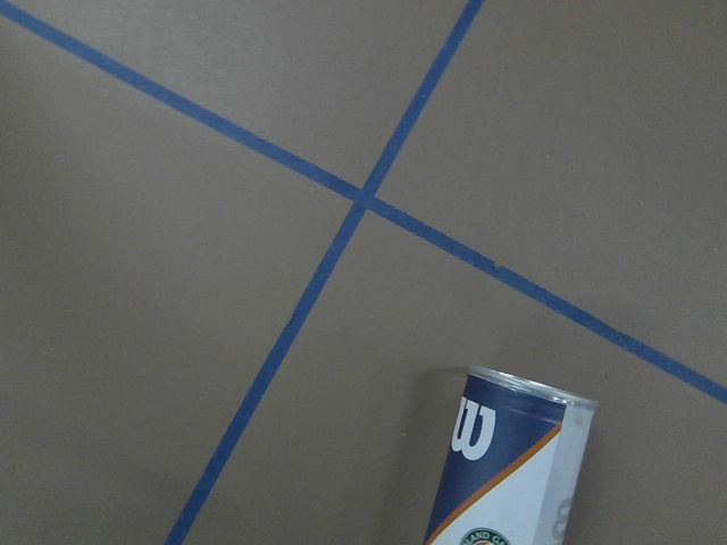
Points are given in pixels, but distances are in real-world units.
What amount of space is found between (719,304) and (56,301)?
443 millimetres

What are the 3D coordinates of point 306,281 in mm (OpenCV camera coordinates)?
(-38, 4, 350)

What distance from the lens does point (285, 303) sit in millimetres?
348

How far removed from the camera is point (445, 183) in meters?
0.358

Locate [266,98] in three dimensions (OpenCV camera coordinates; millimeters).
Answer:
(-66, -120, 358)

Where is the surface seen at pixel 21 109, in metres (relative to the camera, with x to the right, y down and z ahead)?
(-0.230, -0.111, 0.352)

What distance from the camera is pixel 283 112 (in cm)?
35.8

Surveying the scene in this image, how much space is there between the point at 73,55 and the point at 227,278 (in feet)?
0.610

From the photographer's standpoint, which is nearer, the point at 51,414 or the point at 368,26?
the point at 51,414

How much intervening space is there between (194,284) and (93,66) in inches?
6.46

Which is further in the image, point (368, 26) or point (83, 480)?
point (368, 26)

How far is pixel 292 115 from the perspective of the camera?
0.358 meters

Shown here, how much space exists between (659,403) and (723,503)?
0.078m

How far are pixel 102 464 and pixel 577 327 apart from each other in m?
0.322

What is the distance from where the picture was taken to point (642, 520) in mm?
344

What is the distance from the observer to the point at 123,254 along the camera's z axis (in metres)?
0.347

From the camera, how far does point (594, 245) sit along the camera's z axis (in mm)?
358

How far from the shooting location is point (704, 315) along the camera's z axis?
356 mm

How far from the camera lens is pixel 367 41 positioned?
1.195 feet

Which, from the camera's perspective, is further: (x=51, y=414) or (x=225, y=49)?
(x=225, y=49)

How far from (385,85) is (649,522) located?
34.0 cm
